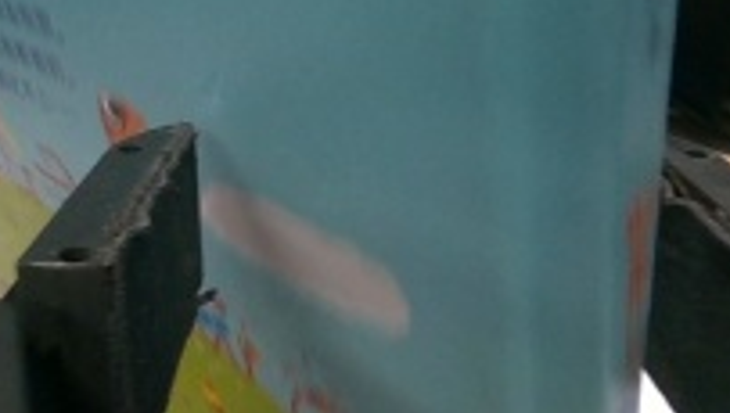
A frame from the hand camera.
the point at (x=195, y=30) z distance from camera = 8.4 cm
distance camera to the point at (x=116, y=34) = 9.7 cm
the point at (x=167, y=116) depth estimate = 9.9 cm
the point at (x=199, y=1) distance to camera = 8.1 cm
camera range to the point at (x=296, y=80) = 7.6 cm
